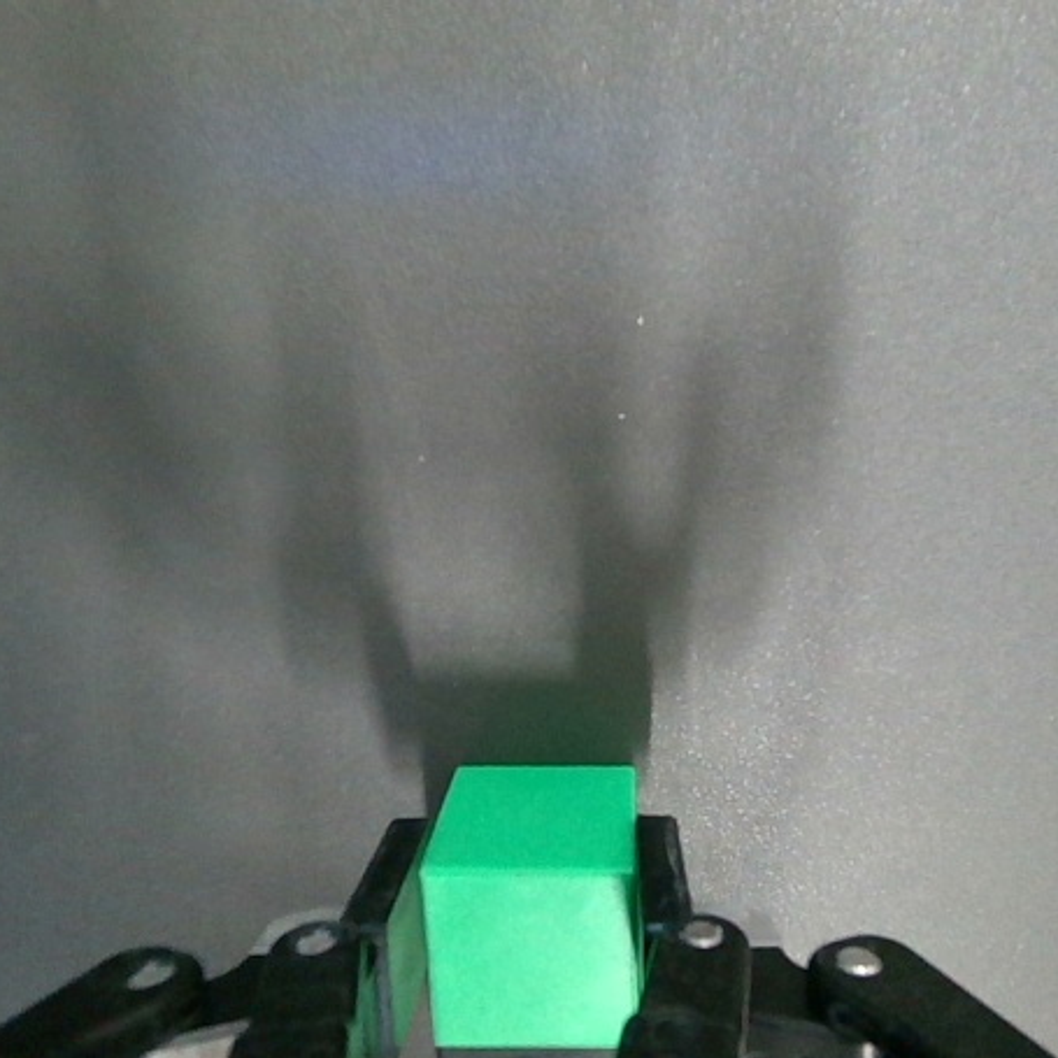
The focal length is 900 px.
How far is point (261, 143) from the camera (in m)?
0.137
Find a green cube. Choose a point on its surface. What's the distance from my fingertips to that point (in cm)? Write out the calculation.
Where the fingertips would meet: pixel (534, 908), depth ≈ 16.4 cm
Green cube: pixel (529, 861), depth ≈ 14.4 cm
Ahead = object depth − fingertip depth = 14.4 − 16.4 = -2.0 cm
Right of the fingertips ≈ 0.0 cm
Down from the fingertips ≈ -1.5 cm
Distance = √(ahead² + right² + down²) = √((-2.0)² + 0.0² + (-1.5)²) = 2.5 cm
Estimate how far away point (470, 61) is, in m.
0.133
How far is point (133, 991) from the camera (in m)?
0.105
